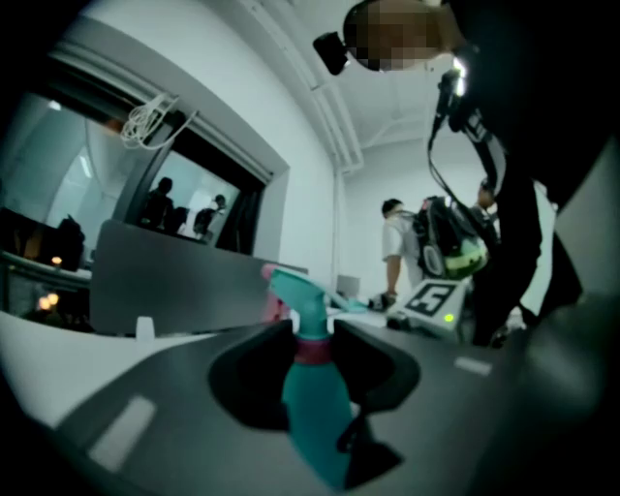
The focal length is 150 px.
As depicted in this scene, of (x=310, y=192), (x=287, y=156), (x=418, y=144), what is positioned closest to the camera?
(x=287, y=156)

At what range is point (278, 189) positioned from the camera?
3.323 feet

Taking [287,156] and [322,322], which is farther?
[287,156]

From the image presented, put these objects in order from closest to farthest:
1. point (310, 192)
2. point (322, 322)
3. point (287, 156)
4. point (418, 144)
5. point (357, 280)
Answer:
point (322, 322) < point (287, 156) < point (310, 192) < point (357, 280) < point (418, 144)

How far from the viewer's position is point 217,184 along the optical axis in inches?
37.41

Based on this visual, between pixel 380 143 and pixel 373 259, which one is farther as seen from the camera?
pixel 380 143

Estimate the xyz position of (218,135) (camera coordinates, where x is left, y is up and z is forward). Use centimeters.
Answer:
(54.2, 66.3, 64.2)

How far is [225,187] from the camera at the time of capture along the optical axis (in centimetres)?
101.5

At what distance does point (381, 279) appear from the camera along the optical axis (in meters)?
1.810

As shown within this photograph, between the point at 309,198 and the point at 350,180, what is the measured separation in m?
1.429

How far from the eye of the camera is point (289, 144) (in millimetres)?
1023

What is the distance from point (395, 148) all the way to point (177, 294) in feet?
10.408

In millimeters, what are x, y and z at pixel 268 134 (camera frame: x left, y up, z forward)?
(281, 759, 807)

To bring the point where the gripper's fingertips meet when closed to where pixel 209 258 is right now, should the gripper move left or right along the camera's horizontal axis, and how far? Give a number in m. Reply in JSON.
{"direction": "left", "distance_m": 0.283}

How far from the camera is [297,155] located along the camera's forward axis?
1.141m

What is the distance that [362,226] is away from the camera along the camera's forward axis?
2077mm

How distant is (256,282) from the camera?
0.479 meters

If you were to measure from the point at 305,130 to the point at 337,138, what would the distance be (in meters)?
0.539

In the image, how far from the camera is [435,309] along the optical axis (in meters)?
0.113

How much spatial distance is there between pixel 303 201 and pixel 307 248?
0.391m

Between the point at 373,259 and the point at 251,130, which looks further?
the point at 373,259

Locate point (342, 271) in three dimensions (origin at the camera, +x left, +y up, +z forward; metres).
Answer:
(-0.410, -0.311, 1.867)

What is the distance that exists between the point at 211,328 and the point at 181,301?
117 mm

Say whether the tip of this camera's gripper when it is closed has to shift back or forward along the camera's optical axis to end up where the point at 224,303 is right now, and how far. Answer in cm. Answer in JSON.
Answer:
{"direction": "forward", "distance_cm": 26.5}

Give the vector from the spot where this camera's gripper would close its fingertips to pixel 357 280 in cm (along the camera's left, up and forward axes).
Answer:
(-53.4, -32.3, 151.3)

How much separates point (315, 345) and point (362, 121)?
290.2cm

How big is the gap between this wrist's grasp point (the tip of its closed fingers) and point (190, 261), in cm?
36.8
